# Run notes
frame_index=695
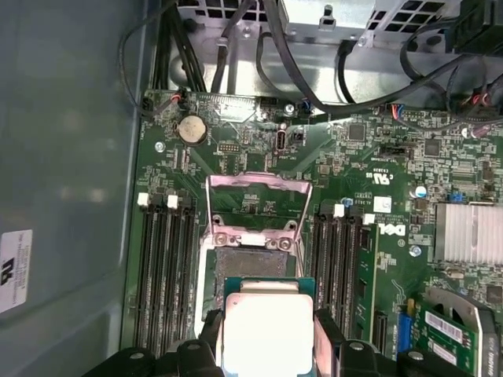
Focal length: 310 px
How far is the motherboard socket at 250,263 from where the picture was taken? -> 0.226 m
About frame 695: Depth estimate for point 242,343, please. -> 0.147 m
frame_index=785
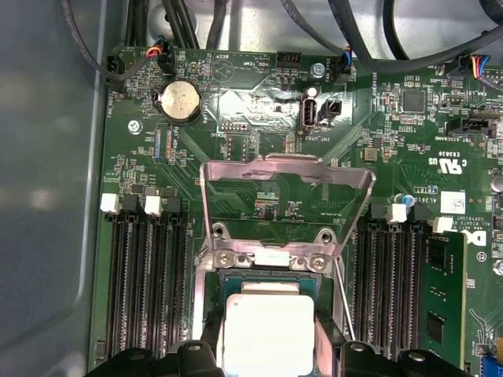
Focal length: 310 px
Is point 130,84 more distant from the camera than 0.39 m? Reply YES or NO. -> NO
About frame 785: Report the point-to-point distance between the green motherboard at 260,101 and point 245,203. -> 0.054 m
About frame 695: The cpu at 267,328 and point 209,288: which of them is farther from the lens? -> point 209,288
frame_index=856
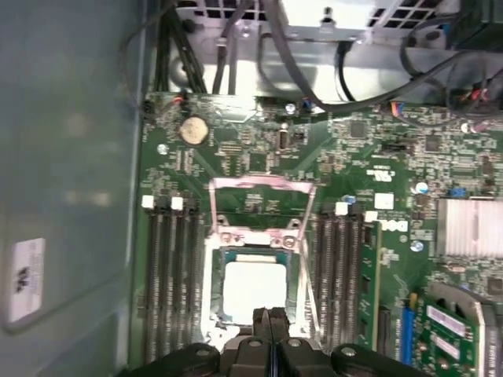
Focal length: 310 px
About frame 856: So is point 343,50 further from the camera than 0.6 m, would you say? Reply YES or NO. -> NO
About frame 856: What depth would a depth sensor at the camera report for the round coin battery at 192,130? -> 0.229 m
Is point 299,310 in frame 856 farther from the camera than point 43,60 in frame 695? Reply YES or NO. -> YES
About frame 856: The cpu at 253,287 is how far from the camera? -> 0.224 m
